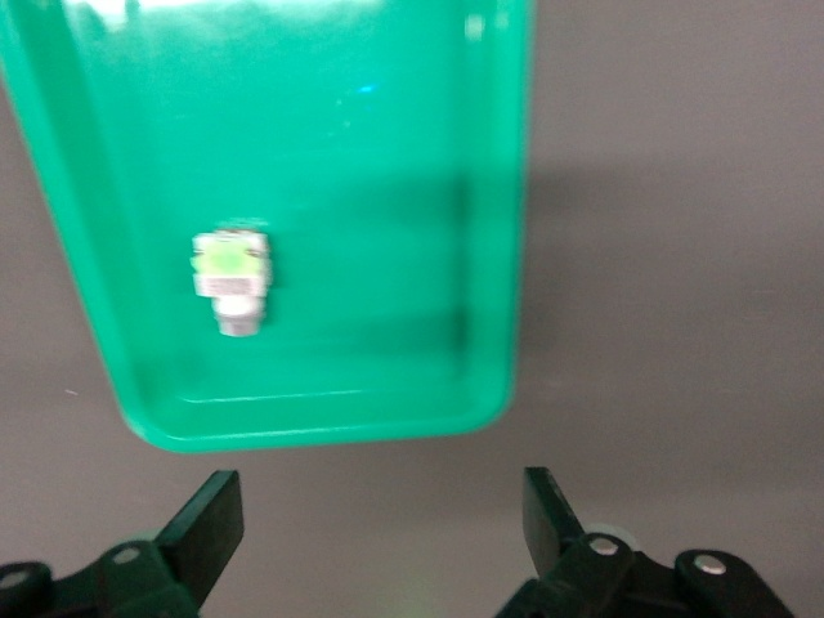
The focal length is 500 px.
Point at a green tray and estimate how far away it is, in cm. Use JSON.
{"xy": [350, 129], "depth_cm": 29.5}
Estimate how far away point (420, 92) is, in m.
0.289
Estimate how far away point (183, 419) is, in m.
0.357
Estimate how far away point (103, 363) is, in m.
0.352
